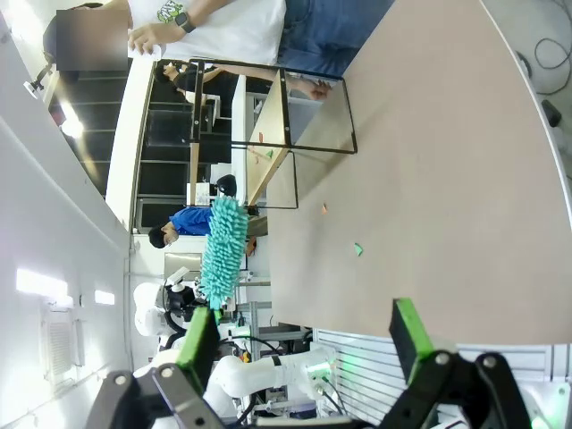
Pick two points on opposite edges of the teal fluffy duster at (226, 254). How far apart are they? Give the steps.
Real size ≈ 9.6 cm
Endpoints: (205, 250), (242, 257)
Apparent size = √((242 − 205)² + (257 − 250)²) = 38 px
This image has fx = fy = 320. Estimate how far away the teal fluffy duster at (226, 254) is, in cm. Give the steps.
Distance from the camera = focal length × real size / apparent size = 320 × 9.6 / 38 = 80.8 cm
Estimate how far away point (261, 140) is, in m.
0.793
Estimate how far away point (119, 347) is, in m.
4.358
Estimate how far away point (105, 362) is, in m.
3.582
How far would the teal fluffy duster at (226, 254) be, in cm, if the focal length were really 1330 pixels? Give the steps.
Distance from the camera = focal length × real size / apparent size = 1330 × 9.6 / 38 = 336.0 cm
